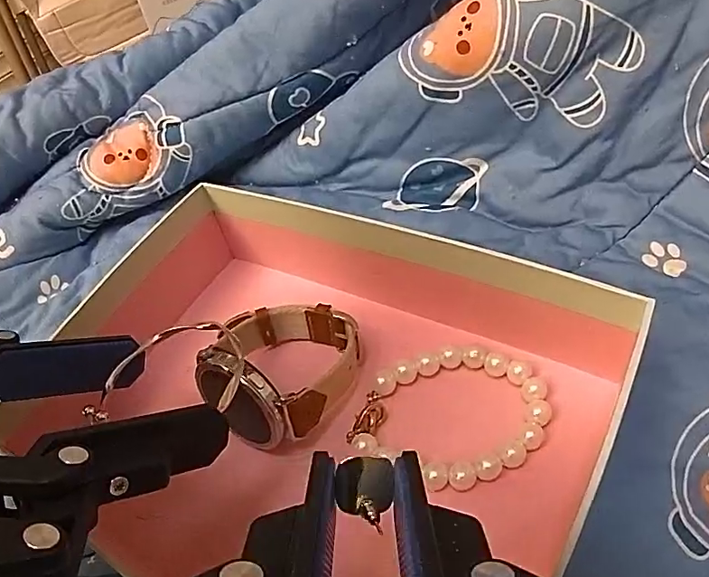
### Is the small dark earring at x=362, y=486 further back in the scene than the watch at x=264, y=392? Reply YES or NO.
NO

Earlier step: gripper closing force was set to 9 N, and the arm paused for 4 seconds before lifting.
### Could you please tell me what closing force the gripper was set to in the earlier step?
9 N

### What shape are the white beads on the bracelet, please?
Round, like small balls

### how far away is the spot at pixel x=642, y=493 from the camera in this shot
16.3 cm

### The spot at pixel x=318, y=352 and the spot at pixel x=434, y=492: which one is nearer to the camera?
the spot at pixel x=434, y=492

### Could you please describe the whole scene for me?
An open box with a pink interior rests on a blue quilt printed with cartoon astronauts, planets and paw prints. Inside the box are a wristwatch and a bracelet of white beads, and a thin metallic bangle is near the watch. Black gripper jaws in the foreground hold a small dark item with a metal post.

